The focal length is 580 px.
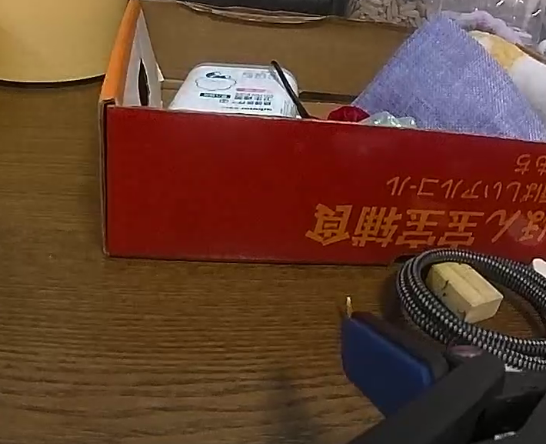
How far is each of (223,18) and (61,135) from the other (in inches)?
5.96

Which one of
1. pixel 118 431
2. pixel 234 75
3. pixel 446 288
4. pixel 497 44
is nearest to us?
pixel 118 431

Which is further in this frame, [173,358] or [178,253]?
[178,253]

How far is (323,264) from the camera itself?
0.843 ft

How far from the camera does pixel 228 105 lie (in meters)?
0.264

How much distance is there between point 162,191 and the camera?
221 mm

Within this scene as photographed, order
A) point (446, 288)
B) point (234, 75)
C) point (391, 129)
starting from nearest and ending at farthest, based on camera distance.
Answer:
point (391, 129), point (446, 288), point (234, 75)

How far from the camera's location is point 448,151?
23.1 centimetres

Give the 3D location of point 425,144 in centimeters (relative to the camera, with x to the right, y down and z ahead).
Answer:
(6.3, -3.0, 22.7)

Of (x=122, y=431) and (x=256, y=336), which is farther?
(x=256, y=336)

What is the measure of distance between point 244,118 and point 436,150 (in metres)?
0.082

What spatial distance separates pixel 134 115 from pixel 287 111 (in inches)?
3.48

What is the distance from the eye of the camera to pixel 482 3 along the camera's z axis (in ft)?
2.066

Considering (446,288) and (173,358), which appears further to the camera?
(446,288)

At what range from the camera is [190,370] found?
0.192m

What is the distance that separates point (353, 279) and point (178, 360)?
0.298 ft

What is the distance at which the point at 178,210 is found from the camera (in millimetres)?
227

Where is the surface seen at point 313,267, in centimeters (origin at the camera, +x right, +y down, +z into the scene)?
(1.8, 2.0, 25.4)

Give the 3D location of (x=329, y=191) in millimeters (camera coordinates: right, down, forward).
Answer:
(23, -12, 232)

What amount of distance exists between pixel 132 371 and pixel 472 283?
0.147 m

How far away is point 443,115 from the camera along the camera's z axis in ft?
1.047

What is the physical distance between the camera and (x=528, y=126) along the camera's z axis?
0.303 m

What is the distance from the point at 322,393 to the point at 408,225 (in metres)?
0.091
